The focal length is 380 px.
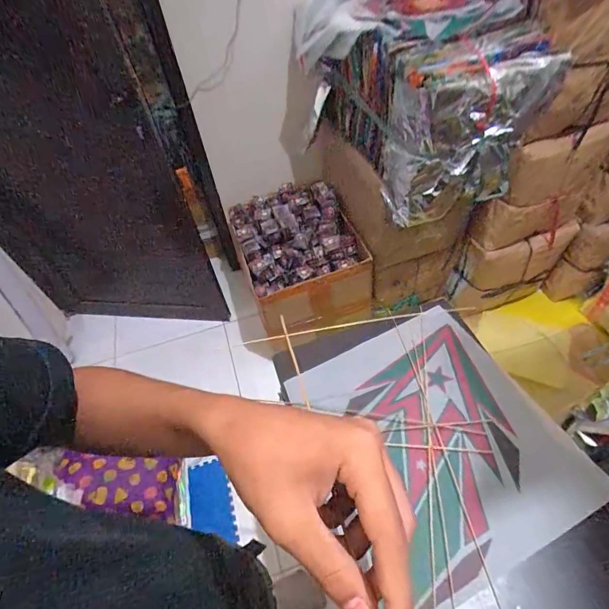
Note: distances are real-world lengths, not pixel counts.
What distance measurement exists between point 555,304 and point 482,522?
147.8 cm

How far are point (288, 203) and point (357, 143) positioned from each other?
1.157 ft

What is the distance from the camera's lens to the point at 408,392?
69.7 centimetres

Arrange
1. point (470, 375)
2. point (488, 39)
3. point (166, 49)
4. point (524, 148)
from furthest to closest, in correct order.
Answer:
point (524, 148) → point (166, 49) → point (488, 39) → point (470, 375)

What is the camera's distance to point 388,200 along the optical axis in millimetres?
1127

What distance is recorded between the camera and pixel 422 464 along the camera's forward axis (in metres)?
0.621

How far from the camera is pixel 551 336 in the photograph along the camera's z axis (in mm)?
1495

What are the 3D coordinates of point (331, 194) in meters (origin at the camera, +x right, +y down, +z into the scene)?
(0.104, -0.427, 1.477)

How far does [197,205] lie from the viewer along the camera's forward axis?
1822mm

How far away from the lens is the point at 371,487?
0.195 meters

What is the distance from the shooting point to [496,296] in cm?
156.5

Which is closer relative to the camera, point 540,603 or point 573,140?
point 540,603

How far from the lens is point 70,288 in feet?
5.962

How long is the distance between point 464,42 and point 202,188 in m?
1.255

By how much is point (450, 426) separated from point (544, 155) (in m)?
0.943

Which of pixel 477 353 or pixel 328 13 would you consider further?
pixel 328 13

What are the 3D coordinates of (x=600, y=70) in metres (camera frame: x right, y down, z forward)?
(0.766, -0.606, 0.986)

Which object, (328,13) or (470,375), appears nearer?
(470,375)

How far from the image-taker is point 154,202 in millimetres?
1584

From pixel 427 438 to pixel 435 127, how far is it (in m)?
0.698

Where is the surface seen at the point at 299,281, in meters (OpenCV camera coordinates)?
(-0.018, -0.080, 1.362)

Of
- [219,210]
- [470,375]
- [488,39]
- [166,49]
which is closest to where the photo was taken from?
[470,375]

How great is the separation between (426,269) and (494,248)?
0.248 m
